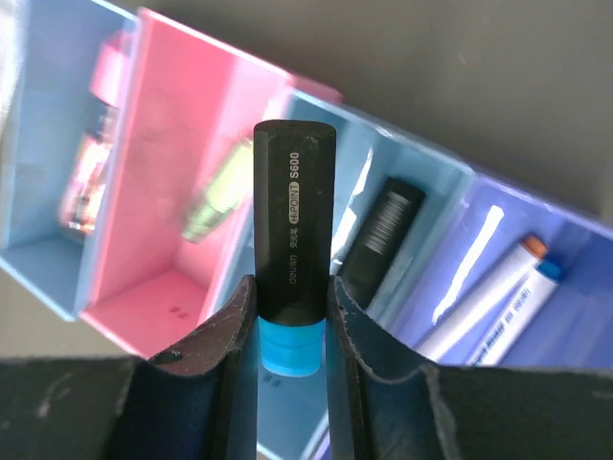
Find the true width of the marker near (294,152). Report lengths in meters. approximately 0.024 m
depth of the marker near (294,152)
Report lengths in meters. approximately 0.108 m
